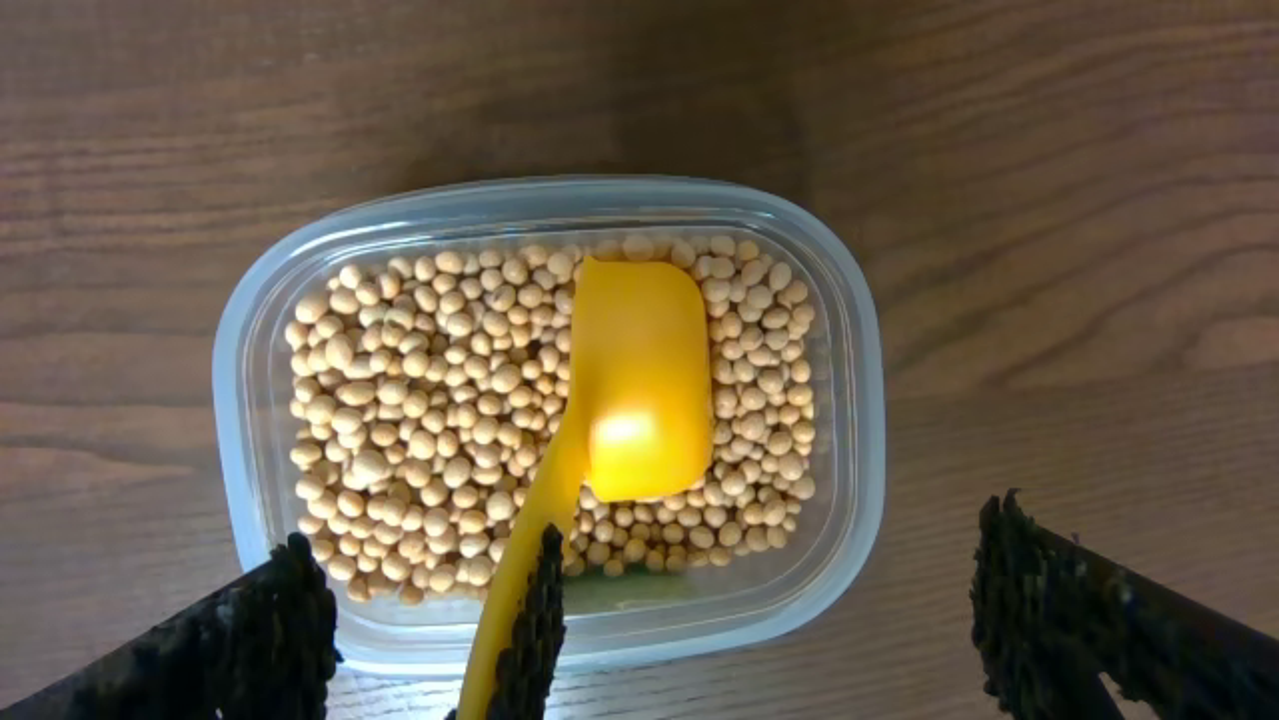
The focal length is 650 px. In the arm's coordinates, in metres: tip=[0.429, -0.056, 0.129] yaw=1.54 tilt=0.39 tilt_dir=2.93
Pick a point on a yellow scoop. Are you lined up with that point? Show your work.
Yellow scoop: at (632, 437)
Where the gripper would land: (615, 489)
Gap right in the picture ~ 0.004 m
Gap up in the picture ~ 0.014 m
Picture right, in the arm's axes = (cos(yaw), sin(yaw)) = (cos(1.54), sin(1.54)) = (0.031, 1.000)
Picture up, in the arm's axes = (-sin(yaw), cos(yaw)) = (-1.000, 0.031)
Move = gap right * picture right + gap up * picture up = 0.004 * (0.031, 1.000) + 0.014 * (-1.000, 0.031) = (-0.014, 0.004) m
Goal = tip + move = (0.429, -0.056) + (-0.014, 0.004) = (0.415, -0.052) m
Distance to move = sqrt((-0.014)**2 + 0.004**2) = 0.015 m
Lined up (within 0.02 m)? 0.015 < 0.02, so yes
